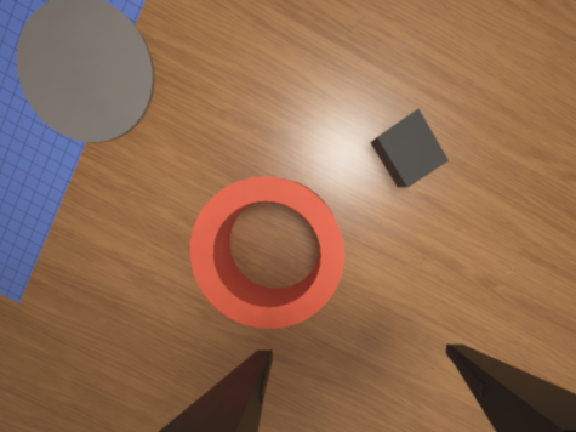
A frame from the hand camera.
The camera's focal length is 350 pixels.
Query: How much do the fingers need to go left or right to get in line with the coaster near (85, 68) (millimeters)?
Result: 190 mm left
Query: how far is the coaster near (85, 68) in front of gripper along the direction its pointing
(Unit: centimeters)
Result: 15.1 cm
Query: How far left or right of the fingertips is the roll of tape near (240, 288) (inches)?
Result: 2.9 in left
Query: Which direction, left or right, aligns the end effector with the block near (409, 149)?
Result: Right
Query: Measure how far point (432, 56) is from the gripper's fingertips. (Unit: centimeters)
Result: 23.3 cm
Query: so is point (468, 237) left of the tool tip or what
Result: No
